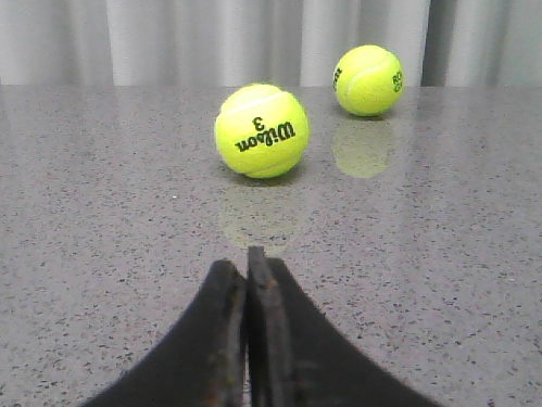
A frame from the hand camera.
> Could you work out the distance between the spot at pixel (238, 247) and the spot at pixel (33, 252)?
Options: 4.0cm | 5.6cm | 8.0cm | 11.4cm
11.4cm
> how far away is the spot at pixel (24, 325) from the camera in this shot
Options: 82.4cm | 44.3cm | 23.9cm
23.9cm
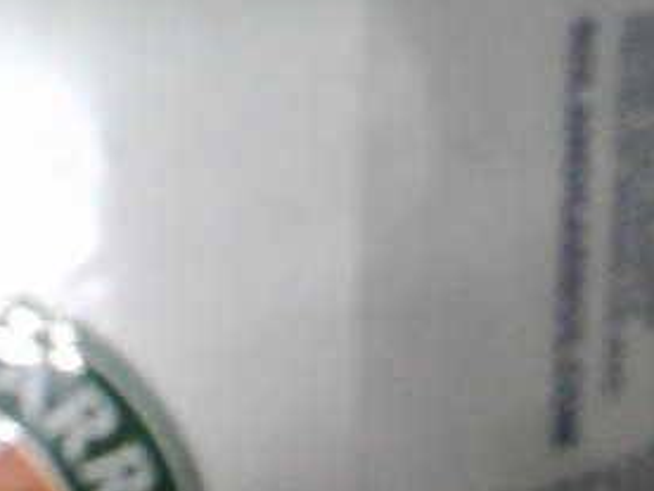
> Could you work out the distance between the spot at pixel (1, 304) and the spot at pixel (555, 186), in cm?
3.0cm
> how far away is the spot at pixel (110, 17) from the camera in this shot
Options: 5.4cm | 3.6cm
5.4cm
